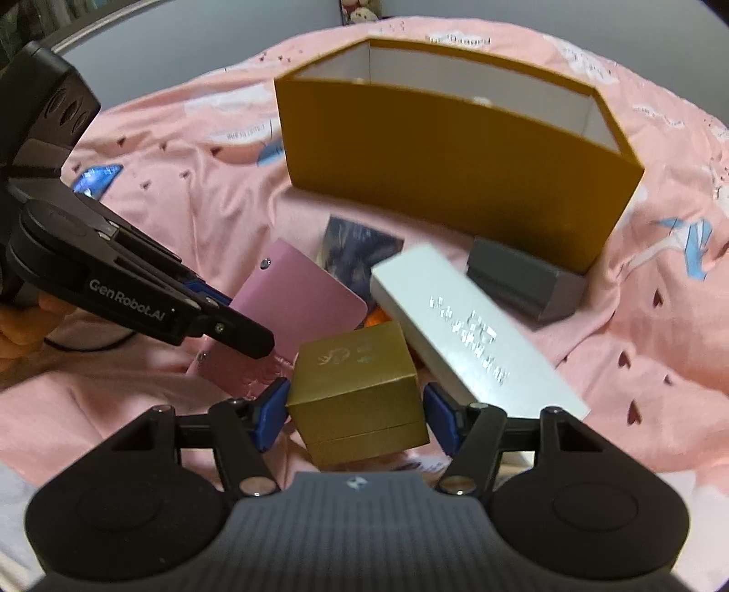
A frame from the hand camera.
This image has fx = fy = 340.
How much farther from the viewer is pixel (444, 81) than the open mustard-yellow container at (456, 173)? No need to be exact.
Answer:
11 cm
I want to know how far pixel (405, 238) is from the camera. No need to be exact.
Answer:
28 cm
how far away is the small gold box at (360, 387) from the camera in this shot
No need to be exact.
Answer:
12 cm
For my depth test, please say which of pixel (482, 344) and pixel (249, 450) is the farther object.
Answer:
pixel (482, 344)
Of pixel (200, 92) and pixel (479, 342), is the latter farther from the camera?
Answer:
no
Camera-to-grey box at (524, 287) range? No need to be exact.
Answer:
21 cm
